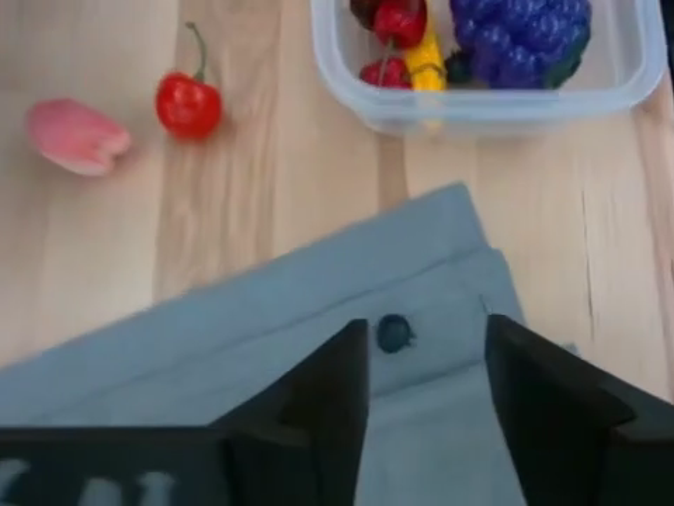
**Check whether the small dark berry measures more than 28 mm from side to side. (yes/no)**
No.

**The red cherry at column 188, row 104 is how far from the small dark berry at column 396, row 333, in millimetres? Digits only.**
121

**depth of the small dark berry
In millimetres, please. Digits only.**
179

